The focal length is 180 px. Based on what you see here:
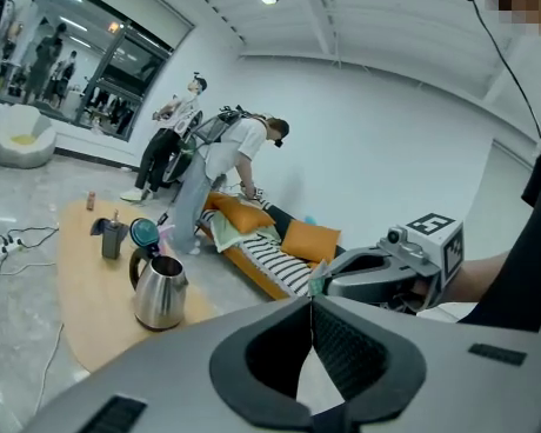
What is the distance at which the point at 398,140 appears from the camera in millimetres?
1342

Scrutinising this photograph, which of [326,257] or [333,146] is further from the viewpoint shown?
[333,146]

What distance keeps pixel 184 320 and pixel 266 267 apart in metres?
0.819

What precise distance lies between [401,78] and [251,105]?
6.541ft

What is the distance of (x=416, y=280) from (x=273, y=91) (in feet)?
8.910

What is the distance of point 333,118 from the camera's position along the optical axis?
1.713 meters

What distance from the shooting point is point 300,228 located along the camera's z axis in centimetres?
170.1

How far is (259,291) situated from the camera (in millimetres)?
1484

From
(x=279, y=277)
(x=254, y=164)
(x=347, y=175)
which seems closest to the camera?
(x=279, y=277)

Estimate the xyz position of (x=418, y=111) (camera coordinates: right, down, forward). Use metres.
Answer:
(1.416, -1.086, 1.216)

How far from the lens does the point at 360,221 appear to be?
5.050 feet

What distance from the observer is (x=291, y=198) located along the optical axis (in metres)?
1.959

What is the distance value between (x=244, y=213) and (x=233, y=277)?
567mm

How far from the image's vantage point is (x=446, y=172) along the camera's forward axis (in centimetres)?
108.9

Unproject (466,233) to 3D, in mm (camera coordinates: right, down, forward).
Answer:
(1705, 163, 974)

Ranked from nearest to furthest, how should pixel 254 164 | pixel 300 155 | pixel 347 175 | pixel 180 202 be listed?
1. pixel 180 202
2. pixel 347 175
3. pixel 300 155
4. pixel 254 164

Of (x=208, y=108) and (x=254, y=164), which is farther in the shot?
(x=208, y=108)

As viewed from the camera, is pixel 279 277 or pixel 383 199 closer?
pixel 279 277

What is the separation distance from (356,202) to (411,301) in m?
1.561

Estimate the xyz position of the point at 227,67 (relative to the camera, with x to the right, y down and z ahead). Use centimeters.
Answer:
(-85.2, -250.6, 254.8)

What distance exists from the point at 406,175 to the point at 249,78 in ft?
8.797

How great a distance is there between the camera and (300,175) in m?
1.907

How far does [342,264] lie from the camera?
8.00 inches
